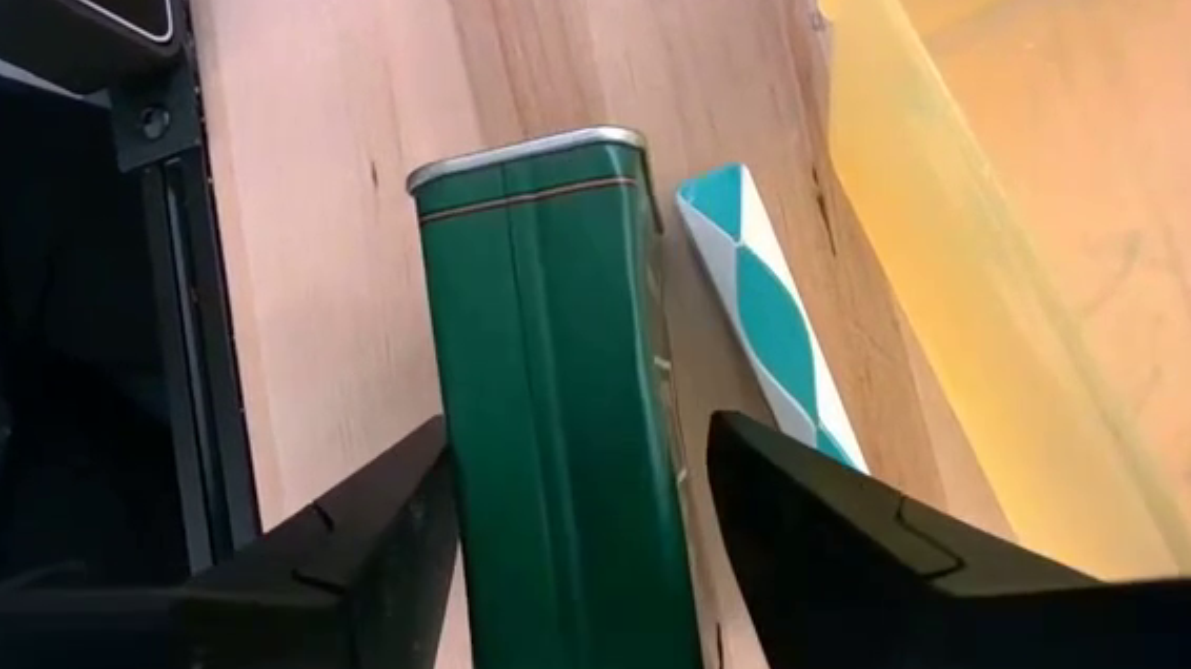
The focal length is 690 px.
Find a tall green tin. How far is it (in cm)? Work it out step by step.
Position in the image: (535, 209)
Edges: (453, 448), (674, 417)
Size in pixels = sqrt((674 - 453)^2 + (448 - 417)^2) = 223 px
Physical size ≈ 2.7 cm
Depth = focal length * physical size / size in pixels = 690 * 2.7 / 223 = 8.4 cm
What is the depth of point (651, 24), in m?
0.141
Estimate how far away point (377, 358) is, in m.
0.152
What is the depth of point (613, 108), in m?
0.142
